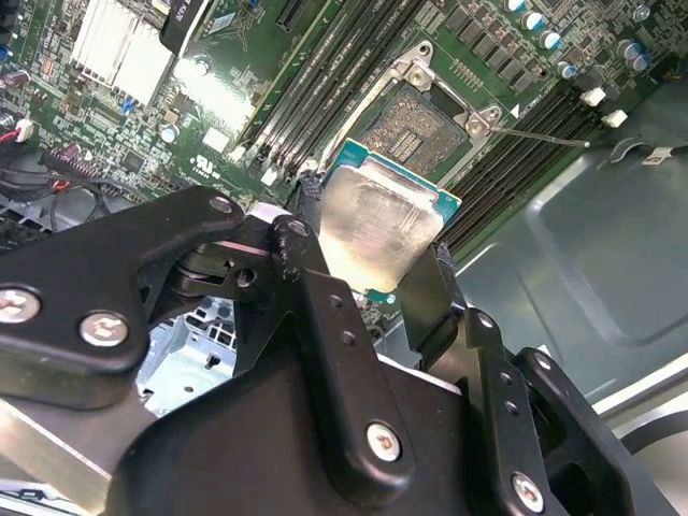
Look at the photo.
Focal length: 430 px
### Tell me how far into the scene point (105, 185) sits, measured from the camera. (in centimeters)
28.1 cm

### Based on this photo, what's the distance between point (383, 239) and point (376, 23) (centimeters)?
13.8 cm

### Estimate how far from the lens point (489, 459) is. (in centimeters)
7.0 cm

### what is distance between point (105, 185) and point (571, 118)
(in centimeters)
29.4 cm

